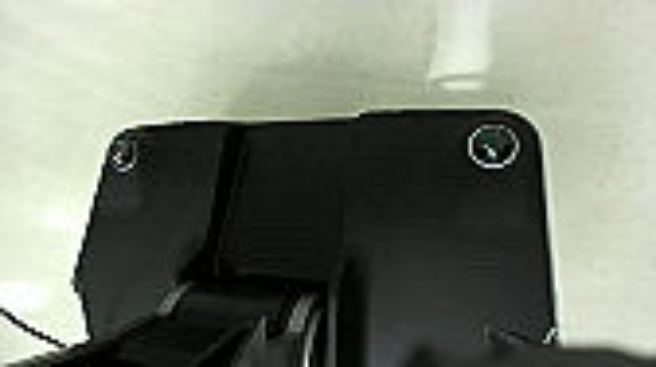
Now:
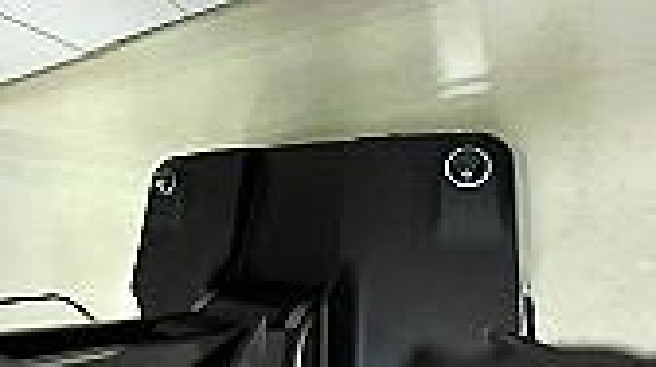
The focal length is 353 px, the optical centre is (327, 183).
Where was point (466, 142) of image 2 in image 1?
[492, 119]
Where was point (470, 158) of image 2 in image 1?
[497, 135]
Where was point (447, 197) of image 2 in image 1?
[469, 178]
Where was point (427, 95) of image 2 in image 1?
[420, 82]
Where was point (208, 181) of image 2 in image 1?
[180, 156]
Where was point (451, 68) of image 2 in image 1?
[445, 55]
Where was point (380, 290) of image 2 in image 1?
[392, 283]
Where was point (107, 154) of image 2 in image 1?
[42, 129]
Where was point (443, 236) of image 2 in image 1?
[464, 221]
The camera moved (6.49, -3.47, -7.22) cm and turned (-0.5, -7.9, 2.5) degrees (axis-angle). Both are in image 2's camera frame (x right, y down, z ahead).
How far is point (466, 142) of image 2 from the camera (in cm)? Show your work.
Match in image 1: (492, 119)
Lens distortion: small
With the camera's turn undone = (492, 119) rotated by (0.5, 7.9, -2.5) degrees = (553, 102)
Shift in x = 553 - 466 = 87 px
Pixels from centre = 553 - 327 = 226 px
Depth = (focal length · move right - pixels from centre · move ahead) / shift = (353 · 6.49 - 226 · (-7.22)) / 87 = (2290.97 - (-1631.72)) / 87 = 3922.69 / 87 = 45.1 cm
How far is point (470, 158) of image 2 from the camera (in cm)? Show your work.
Match in image 1: (497, 135)
Lens distortion: small
With the camera's turn undone = (497, 135) rotated by (0.5, 7.9, -2.5) degrees = (559, 119)
Shift in x = 559 - 470 = 89 px
Pixels from centre = 559 - 327 = 232 px
Depth = (focal length · move right - pixels from centre · move ahead) / shift = (353 · 6.49 - 232 · (-7.22)) / 89 = (2290.97 - (-1675.04)) / 89 = 3966.01 / 89 = 44.6 cm
